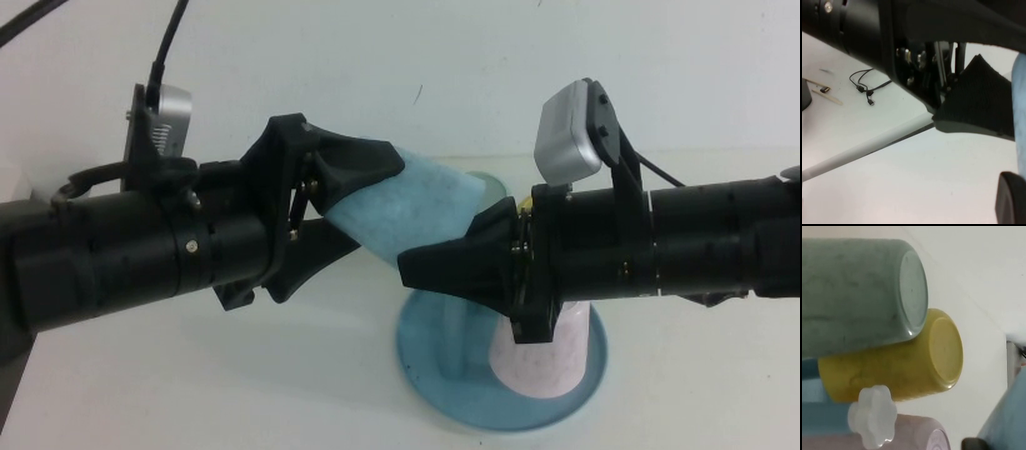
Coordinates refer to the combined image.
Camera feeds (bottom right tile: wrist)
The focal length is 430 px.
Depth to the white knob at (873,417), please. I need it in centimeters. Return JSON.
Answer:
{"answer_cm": 20.7}
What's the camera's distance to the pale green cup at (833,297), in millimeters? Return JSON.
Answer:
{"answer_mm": 232}
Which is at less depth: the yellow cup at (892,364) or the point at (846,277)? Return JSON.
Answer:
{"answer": "point at (846,277)"}
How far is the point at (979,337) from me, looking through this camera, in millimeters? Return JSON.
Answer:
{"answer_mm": 886}
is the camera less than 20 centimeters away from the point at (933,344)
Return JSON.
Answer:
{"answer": false}
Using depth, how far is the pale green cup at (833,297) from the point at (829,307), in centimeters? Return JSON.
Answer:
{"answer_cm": 0.7}
